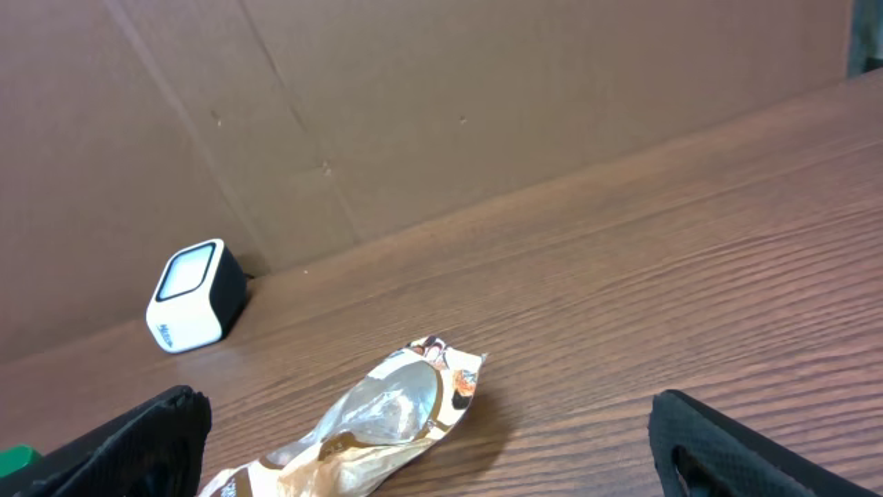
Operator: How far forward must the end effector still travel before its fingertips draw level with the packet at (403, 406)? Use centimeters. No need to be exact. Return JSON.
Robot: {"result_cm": 14}
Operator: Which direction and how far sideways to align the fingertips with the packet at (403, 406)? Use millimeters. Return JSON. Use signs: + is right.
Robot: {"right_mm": -22}
